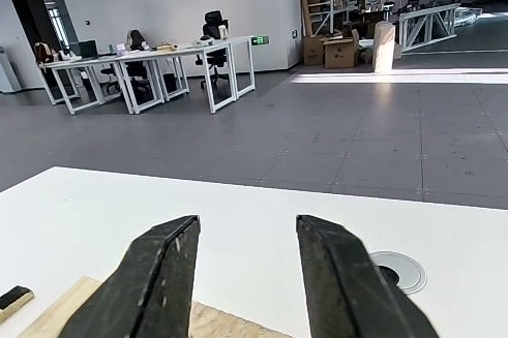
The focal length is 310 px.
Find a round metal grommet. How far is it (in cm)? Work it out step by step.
Location: (400, 268)
Opposite edges: (380, 252), (423, 287)
Size in pixels = √((423 - 380)² + (287 - 252)²) = 55 px
Physical size ≈ 5.0 cm
Depth = focal length · physical size / size in pixels = 310 · 5.0 / 55 = 28.2 cm
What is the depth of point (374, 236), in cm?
34.2
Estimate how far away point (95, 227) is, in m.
0.44
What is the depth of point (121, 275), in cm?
6.3
